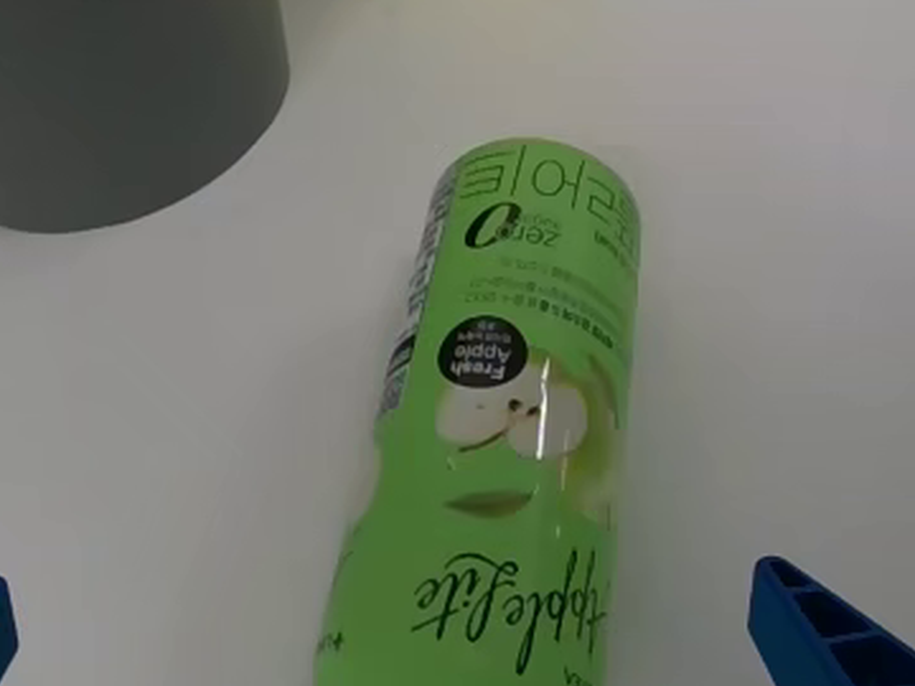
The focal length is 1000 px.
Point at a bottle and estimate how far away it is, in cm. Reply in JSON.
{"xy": [496, 489], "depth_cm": 21.6}
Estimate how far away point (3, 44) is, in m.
0.317
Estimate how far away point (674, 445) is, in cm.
28.0
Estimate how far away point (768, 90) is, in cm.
36.6
